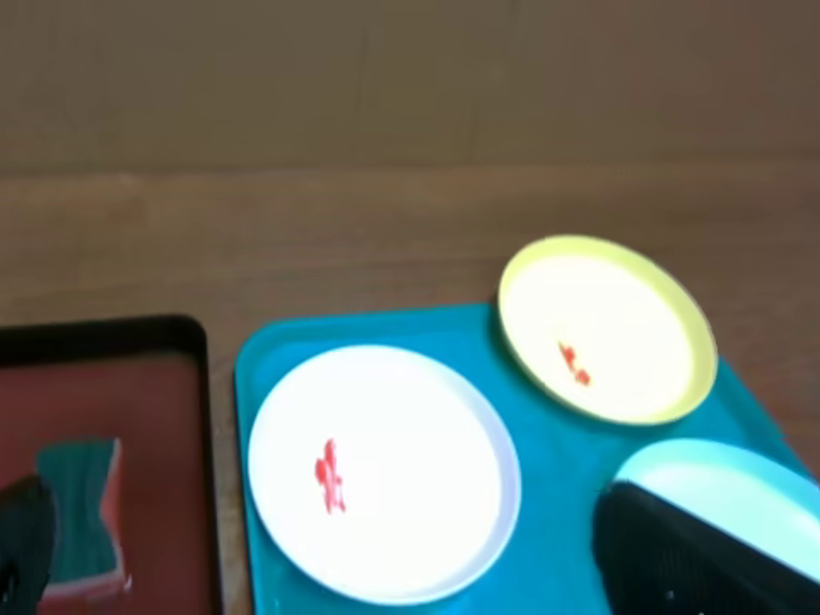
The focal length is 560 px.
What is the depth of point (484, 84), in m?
0.599
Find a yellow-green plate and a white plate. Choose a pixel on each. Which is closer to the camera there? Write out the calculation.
Yellow-green plate: pixel (605, 325), depth ≈ 49.4 cm
White plate: pixel (404, 538), depth ≈ 36.3 cm
Comparison: 36.3 < 49.4
Closer: white plate
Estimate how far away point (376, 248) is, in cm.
55.3
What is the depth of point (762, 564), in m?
0.066
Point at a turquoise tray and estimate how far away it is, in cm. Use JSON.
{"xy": [540, 581], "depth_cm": 35.5}
